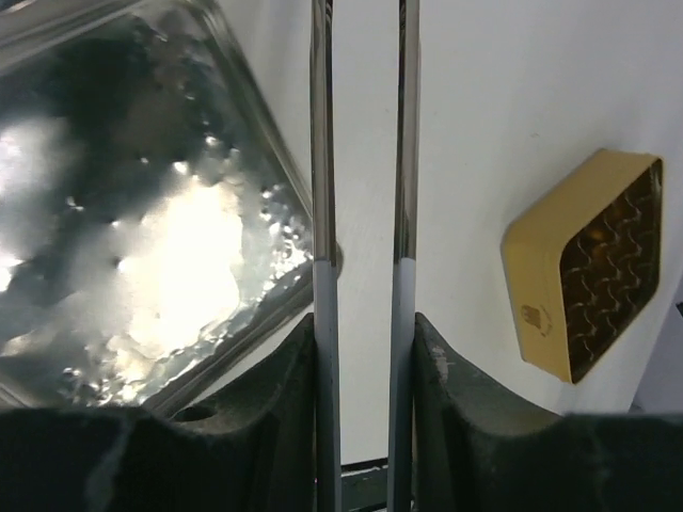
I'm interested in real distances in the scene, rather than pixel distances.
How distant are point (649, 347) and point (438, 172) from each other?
597 mm

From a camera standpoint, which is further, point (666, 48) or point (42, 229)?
point (666, 48)

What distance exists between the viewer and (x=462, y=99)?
0.33 m

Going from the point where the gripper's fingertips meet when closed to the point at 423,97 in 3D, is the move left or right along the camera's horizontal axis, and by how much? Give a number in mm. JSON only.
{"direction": "right", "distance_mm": 48}

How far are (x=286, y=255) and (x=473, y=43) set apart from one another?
20.1 cm

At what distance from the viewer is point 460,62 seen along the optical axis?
0.32m

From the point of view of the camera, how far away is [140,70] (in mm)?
216

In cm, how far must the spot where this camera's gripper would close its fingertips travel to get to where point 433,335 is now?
3.8

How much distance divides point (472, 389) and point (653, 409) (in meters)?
0.92

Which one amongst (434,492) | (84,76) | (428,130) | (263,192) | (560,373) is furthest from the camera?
(560,373)

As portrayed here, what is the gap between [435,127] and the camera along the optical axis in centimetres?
32.5

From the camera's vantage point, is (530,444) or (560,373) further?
(560,373)

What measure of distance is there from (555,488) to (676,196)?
72.3 centimetres

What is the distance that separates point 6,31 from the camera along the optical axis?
0.617ft

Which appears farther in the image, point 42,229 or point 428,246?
point 428,246

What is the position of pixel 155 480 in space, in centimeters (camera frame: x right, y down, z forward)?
(-1.4, 1.7, 3.6)

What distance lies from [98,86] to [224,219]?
3.33 inches

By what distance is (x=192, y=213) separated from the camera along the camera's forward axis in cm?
24.7

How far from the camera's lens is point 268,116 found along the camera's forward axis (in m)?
0.26

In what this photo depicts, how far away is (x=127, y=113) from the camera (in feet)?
0.71

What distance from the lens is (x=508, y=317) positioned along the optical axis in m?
0.45

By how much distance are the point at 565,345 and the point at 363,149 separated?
0.28 m

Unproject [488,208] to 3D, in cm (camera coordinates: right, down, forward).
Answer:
(12.4, -4.0, 38.3)

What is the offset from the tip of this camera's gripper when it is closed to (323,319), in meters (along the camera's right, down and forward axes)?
(-0.012, -0.002, -0.024)

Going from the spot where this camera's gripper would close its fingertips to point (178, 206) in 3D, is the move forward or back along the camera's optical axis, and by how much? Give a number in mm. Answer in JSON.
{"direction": "forward", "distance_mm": 93}

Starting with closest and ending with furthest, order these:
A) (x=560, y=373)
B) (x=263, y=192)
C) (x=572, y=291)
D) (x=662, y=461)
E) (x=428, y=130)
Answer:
(x=662, y=461) → (x=263, y=192) → (x=428, y=130) → (x=572, y=291) → (x=560, y=373)

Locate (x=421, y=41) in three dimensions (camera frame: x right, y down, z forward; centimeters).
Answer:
(5.2, -14.1, 29.8)
